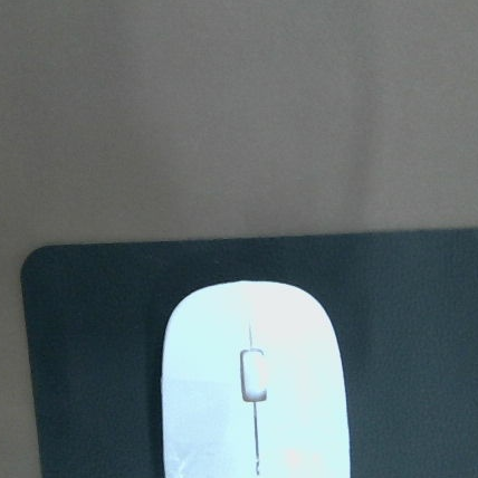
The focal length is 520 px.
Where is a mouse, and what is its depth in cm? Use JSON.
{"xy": [254, 398], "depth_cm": 17.5}
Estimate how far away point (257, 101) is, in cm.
17.0
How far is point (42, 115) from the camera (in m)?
0.17
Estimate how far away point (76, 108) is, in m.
0.17
